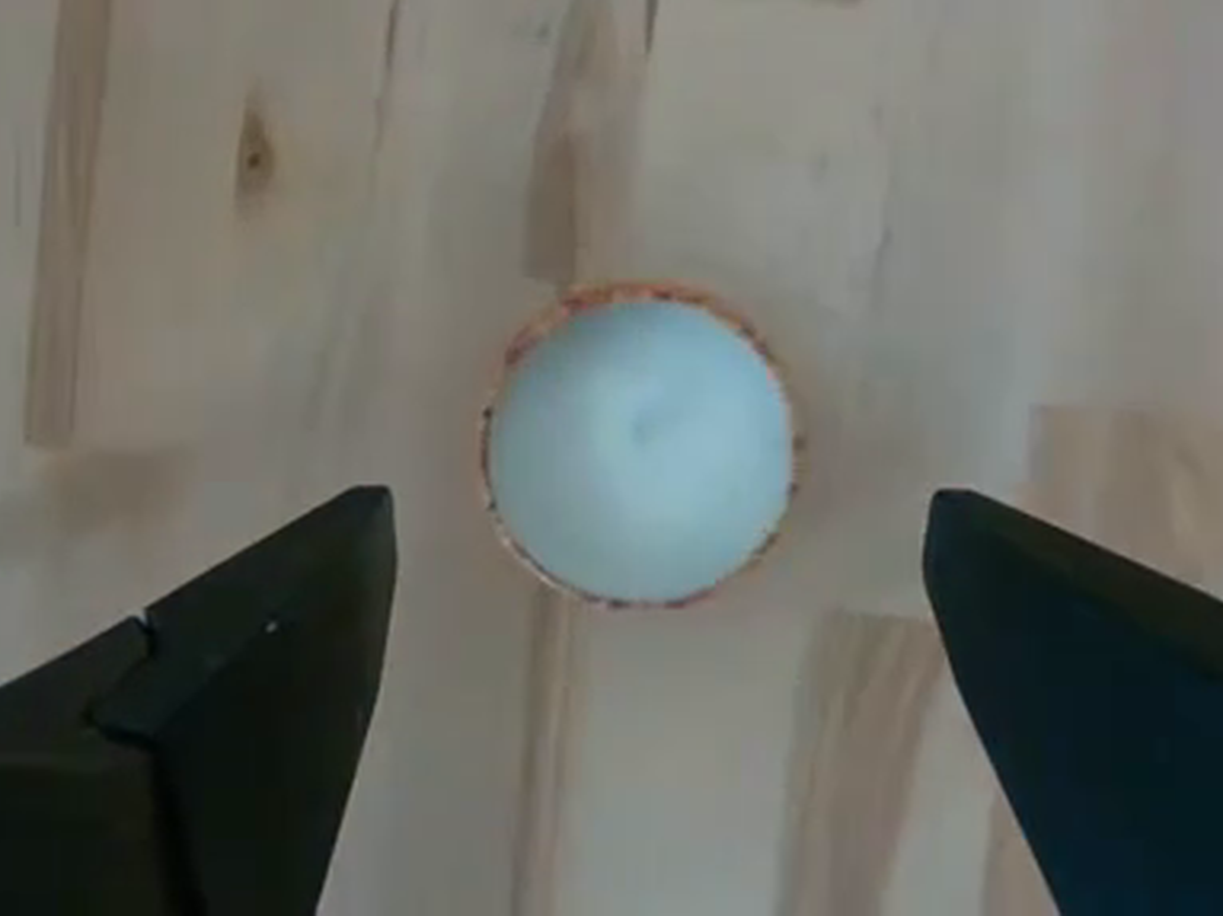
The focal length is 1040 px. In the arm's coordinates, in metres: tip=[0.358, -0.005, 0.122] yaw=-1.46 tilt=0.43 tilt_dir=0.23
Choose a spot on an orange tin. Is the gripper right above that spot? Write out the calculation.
Orange tin: at (640, 451)
Going straight down, the gripper lands at: (649, 476)
Offset right in the picture ~ -0.002 m
Offset up in the picture ~ 0.005 m
Picture right, in the arm's axes = (cos(yaw), sin(yaw)) = (cos(-1.46), sin(-1.46)) = (0.111, -0.994)
Picture up, in the arm's axes = (-sin(yaw), cos(yaw)) = (0.994, 0.111)
Move = offset right * picture right + offset up * picture up = -0.002 * (0.111, -0.994) + 0.005 * (0.994, 0.111) = (0.005, 0.003) m
Goal = tip + move = (0.358, -0.005) + (0.005, 0.003) = (0.363, -0.002) m
Length of the move = sqrt(0.005**2 + 0.003**2) = 0.006 m
Lined up (within 0.02 m)? 0.006 < 0.02, so yes
